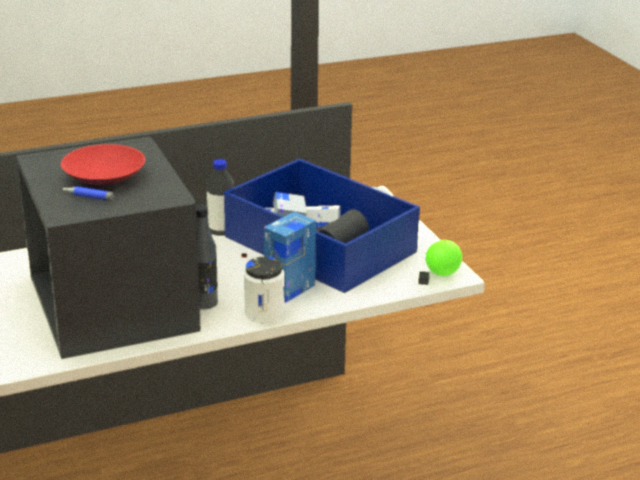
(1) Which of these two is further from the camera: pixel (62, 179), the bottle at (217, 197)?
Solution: bottle at (217, 197)
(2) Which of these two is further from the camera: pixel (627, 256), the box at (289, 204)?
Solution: pixel (627, 256)
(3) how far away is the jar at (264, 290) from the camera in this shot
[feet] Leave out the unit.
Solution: 8.2
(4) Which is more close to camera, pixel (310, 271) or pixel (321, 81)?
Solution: pixel (310, 271)
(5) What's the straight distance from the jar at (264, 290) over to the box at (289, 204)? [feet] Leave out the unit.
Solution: 1.2
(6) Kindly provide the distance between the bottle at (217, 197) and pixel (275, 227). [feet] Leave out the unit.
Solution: 1.0
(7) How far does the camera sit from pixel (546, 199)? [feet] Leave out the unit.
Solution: 15.6
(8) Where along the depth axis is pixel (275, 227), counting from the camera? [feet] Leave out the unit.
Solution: 8.5
